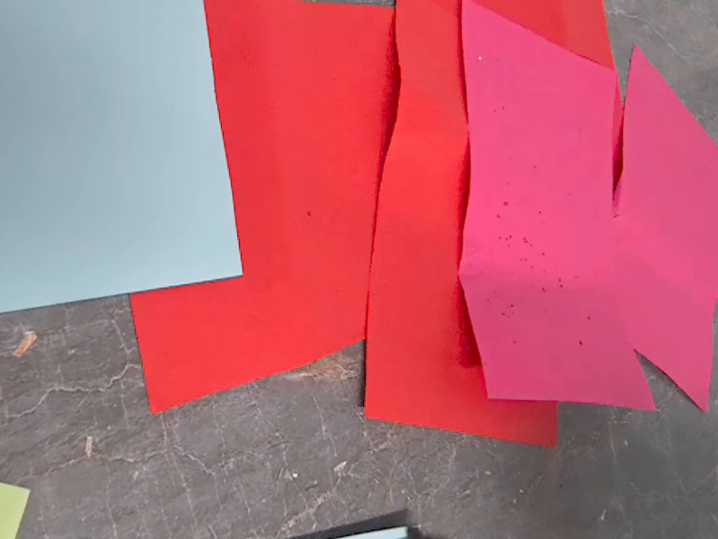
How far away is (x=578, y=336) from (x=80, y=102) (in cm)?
29.6

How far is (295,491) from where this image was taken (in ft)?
0.813

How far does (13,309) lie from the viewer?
7.07 inches

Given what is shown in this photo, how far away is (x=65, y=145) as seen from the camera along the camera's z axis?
7.68 inches

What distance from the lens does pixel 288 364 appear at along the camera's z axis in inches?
9.81

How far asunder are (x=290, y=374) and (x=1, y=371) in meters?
0.114

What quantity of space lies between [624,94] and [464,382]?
0.262m

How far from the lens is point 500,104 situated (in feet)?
1.191

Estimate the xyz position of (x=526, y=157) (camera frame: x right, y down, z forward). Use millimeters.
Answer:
(93, -61, 373)

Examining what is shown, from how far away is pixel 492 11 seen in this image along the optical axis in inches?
14.71

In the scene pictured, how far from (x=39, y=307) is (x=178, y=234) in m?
0.057

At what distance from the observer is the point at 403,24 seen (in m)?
0.318

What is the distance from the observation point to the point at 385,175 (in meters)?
0.297

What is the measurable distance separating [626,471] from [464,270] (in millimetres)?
179

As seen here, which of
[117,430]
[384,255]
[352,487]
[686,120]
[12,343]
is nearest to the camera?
[12,343]

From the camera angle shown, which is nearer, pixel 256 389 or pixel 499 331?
pixel 256 389

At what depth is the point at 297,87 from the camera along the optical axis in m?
0.268

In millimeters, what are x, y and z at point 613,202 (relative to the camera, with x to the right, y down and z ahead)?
(163, -43, 441)

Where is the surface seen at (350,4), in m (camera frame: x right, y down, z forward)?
(-0.006, -0.122, 0.296)

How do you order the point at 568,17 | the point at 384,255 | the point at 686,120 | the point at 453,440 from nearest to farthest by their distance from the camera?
the point at 384,255, the point at 453,440, the point at 568,17, the point at 686,120

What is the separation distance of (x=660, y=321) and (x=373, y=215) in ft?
0.856

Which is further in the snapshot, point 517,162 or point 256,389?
point 517,162
